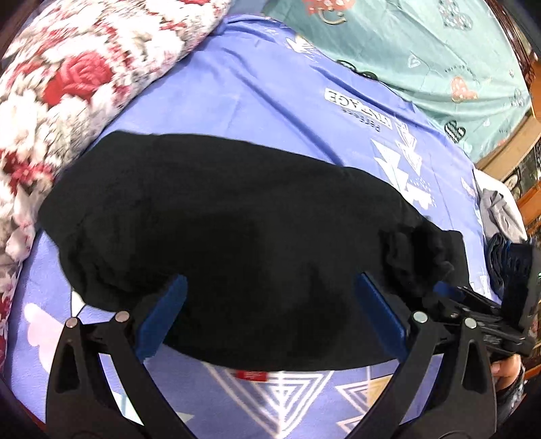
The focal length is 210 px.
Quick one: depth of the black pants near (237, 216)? 16.1 cm
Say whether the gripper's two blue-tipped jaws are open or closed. Open, with a gap between them.
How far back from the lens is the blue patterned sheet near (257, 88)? 28.6 cm
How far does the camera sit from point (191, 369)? 10.0 cm
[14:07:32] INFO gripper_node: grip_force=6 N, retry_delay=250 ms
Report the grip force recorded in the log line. The recorded grip force is 6 N.
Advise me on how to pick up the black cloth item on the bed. Pinch it gently by an edge and lift slowly so that it doesn't bunch up or drag the bedding along.
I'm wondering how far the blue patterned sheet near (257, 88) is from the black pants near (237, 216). 23.7 cm
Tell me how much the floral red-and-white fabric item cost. I can't tell its price from a photo.
